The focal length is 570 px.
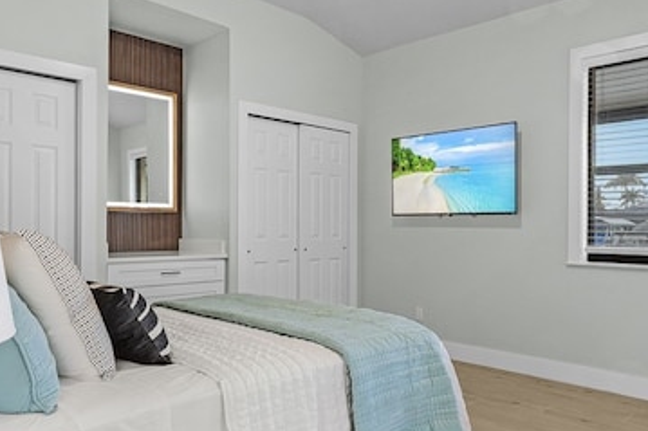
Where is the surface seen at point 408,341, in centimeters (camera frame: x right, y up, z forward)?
(33, -48, 213)

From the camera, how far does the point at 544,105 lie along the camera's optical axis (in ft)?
13.0

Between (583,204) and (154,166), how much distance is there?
3.20 metres

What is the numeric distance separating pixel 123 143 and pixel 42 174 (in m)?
0.99

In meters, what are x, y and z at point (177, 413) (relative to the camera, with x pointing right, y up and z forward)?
(-0.39, -0.53, 1.52)

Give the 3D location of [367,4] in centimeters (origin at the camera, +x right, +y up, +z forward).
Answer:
(35, 163, 449)

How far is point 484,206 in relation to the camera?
4.19 m

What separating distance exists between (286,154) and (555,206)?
2.10 meters

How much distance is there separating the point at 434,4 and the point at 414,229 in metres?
1.77

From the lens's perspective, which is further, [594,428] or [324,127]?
[324,127]

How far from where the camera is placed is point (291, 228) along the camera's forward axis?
15.3ft

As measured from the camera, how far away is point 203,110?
14.8 ft

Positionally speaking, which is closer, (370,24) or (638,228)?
(638,228)

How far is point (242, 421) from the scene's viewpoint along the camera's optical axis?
1618 millimetres

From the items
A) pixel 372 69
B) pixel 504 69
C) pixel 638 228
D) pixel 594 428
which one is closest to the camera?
pixel 594 428

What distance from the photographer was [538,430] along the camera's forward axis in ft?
9.52

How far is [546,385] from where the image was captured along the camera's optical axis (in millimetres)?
3716

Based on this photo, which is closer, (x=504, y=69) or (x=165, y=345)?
(x=165, y=345)

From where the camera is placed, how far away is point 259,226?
4.43 metres

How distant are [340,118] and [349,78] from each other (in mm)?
393

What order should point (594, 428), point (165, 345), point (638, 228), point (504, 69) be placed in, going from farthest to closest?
1. point (504, 69)
2. point (638, 228)
3. point (594, 428)
4. point (165, 345)

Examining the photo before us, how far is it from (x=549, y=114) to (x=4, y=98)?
135 inches

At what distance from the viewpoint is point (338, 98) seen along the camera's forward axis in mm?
5036
